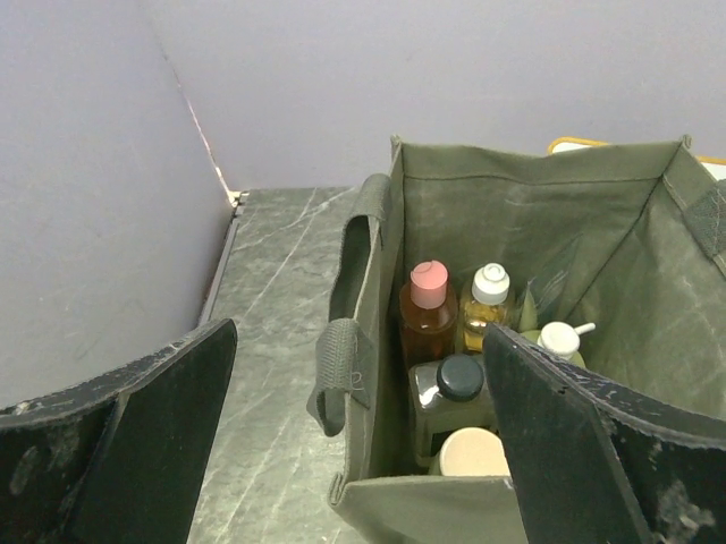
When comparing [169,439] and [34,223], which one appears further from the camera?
[34,223]

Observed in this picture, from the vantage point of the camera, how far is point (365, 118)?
643mm

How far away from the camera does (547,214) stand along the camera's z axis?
355 millimetres

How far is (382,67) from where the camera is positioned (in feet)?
1.904

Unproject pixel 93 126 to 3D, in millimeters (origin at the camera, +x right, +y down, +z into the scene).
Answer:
(-267, -148, 438)

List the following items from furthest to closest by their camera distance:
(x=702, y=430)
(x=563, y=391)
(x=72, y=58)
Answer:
(x=72, y=58)
(x=563, y=391)
(x=702, y=430)

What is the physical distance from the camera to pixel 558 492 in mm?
90

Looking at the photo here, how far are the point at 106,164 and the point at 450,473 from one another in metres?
0.438

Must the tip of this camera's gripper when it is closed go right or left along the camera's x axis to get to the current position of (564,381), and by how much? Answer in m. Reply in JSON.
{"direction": "right", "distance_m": 0.041}

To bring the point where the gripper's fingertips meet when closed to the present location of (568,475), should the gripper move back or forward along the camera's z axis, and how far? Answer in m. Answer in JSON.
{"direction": "back", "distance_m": 0.064}

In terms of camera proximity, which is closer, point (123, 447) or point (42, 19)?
point (123, 447)

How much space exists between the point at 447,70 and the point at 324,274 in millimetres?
318

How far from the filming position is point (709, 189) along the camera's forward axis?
0.889 feet

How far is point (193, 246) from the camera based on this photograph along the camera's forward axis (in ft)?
2.085

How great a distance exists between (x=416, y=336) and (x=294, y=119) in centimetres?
40.9

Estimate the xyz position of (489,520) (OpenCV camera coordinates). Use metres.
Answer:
(0.068, 0.131, 0.235)

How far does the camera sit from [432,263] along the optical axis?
0.375m

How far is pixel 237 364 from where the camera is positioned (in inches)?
21.95

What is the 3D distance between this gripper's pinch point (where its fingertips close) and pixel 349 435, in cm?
7.1

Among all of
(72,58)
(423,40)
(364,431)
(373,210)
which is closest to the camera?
(364,431)

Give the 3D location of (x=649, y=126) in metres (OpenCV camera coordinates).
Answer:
(0.410, -0.212, 0.627)

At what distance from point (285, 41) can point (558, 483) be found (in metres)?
0.592

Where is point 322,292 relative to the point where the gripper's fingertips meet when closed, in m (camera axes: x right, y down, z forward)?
(-0.055, 0.006, 0.464)

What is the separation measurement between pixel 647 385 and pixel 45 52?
22.17 inches

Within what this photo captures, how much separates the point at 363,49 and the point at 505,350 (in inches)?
21.13

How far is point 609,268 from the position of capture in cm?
39.0
